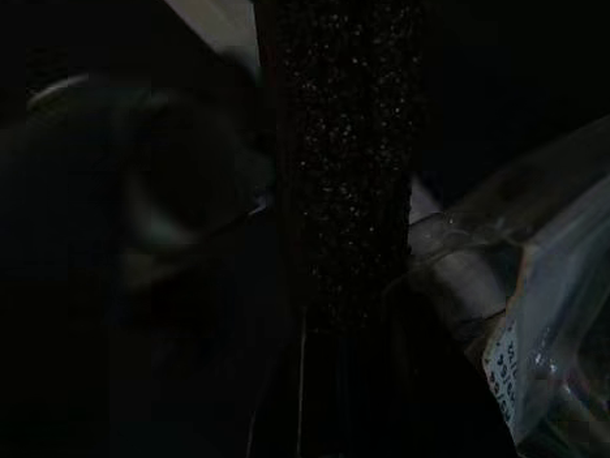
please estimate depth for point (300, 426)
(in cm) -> 7.5 cm.
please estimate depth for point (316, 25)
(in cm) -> 8.4 cm.
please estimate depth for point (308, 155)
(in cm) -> 9.2 cm.
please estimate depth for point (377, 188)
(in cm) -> 9.3 cm.
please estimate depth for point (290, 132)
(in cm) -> 9.0 cm.
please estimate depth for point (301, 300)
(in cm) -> 9.9 cm.
